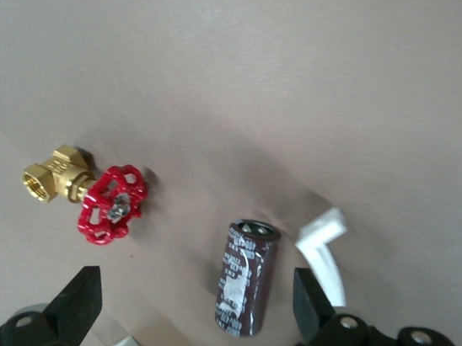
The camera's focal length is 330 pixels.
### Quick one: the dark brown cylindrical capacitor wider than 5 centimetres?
no

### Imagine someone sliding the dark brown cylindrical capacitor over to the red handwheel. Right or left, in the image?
left

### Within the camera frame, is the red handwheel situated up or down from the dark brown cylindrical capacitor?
up

